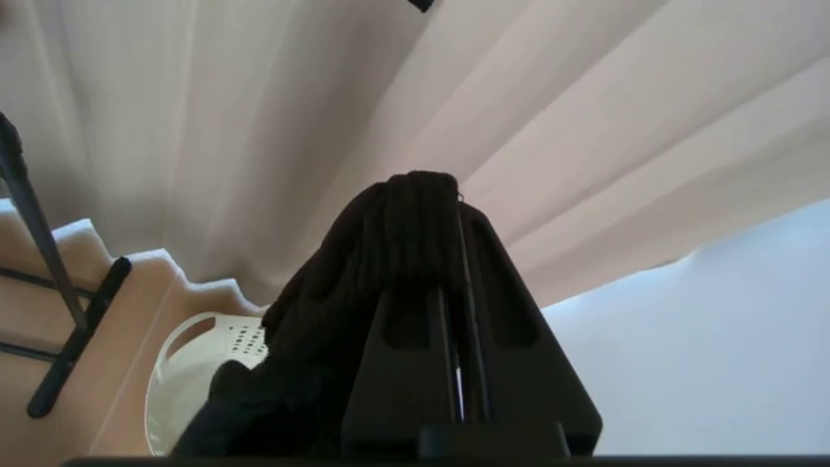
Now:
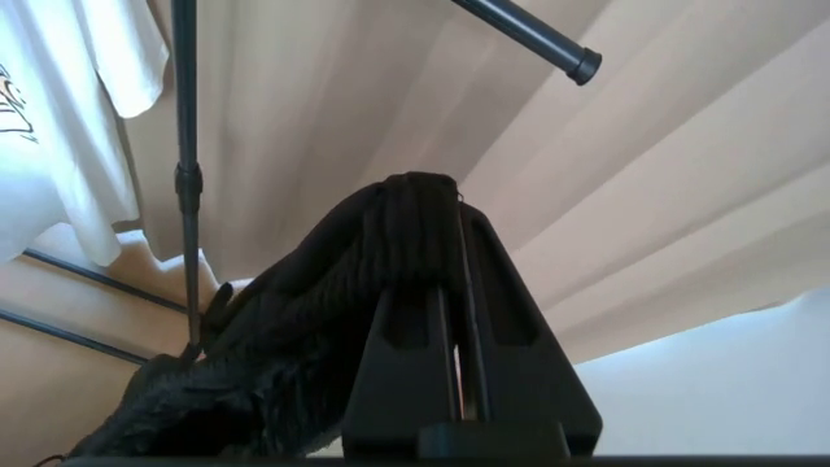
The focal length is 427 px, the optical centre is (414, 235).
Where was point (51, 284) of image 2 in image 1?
out of view
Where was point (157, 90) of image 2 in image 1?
out of view
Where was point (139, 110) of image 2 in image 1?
out of view
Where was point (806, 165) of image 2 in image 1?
[693, 124]
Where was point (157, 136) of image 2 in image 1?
out of view
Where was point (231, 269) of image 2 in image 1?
[127, 242]
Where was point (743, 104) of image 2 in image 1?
[635, 57]
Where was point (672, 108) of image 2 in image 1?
[566, 59]
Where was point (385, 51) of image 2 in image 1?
out of view
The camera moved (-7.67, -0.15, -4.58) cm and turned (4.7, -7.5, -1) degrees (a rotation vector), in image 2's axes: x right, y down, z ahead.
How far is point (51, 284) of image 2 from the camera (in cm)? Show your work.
Same point in image 1: out of view, so can't triangulate
Depth by eye ≈ 110.0 cm
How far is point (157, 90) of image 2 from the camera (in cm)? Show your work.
Same point in image 1: out of view, so can't triangulate
Depth by eye ≈ 61.4 cm
